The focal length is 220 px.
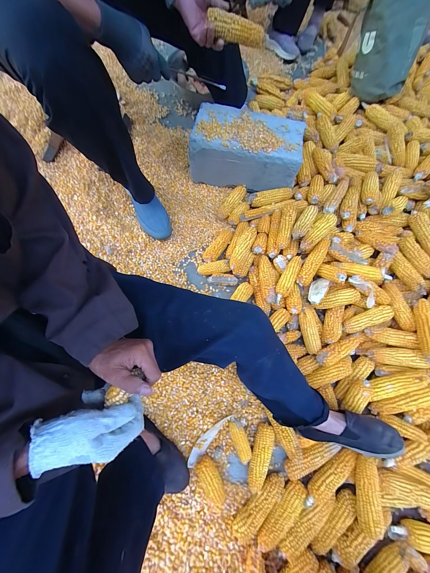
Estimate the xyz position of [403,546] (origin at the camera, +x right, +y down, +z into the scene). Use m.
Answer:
(0.459, 0.633, 0.545)

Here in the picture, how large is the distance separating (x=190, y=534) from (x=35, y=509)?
0.436 m

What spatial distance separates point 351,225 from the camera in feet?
2.562

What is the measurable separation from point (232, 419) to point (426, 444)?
50.7cm

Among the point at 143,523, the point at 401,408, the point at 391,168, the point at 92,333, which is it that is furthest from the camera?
the point at 391,168

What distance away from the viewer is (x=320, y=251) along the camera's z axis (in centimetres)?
72.1

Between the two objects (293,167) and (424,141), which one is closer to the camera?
(293,167)

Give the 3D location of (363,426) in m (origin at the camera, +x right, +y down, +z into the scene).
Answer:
(0.366, 0.344, 0.550)

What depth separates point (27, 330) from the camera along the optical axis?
0.298 m

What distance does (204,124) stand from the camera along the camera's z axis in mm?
761

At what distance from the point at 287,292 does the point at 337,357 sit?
23.0 centimetres

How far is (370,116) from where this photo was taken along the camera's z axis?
1026 millimetres

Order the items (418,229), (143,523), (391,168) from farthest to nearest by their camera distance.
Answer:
1. (391,168)
2. (418,229)
3. (143,523)

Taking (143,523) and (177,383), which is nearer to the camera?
(143,523)

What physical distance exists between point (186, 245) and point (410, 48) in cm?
128.8

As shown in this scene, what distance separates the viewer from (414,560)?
55.1cm

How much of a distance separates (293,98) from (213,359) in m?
1.498

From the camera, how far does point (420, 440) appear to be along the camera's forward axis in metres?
0.592

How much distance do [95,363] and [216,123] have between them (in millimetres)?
836

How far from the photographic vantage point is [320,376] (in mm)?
655

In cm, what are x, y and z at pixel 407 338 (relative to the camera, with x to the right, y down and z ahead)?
(57.5, 15.6, 66.9)

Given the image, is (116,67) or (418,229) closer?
(418,229)

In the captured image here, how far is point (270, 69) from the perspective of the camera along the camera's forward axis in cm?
144.0
